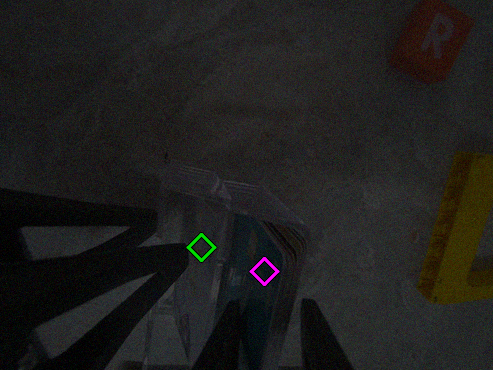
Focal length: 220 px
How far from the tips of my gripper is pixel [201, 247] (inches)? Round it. 2 in
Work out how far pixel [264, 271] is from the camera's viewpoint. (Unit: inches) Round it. 3 in
